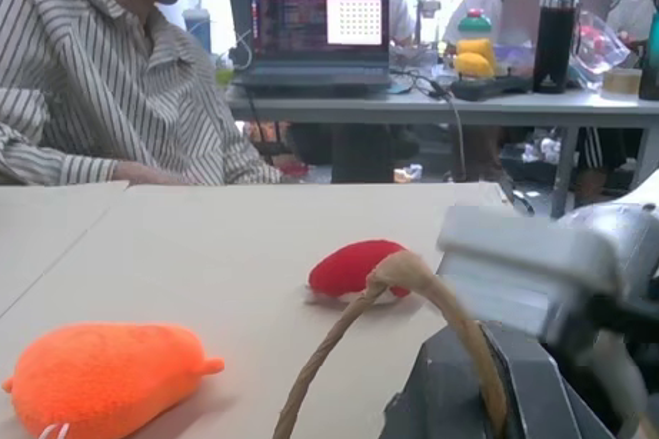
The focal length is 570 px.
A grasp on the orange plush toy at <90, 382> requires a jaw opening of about 64 millimetres.
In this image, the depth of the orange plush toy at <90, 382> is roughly 285 millimetres.
